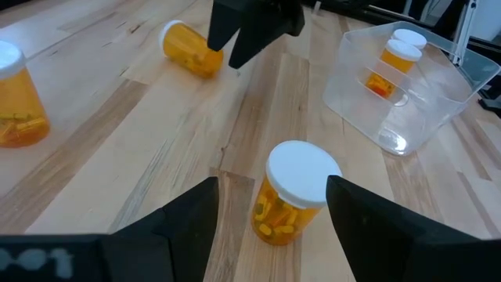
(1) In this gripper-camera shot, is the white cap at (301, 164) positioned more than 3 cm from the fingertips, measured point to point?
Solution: Yes
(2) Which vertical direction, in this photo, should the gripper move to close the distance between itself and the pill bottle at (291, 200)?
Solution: Down
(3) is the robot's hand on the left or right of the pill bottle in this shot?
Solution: Left
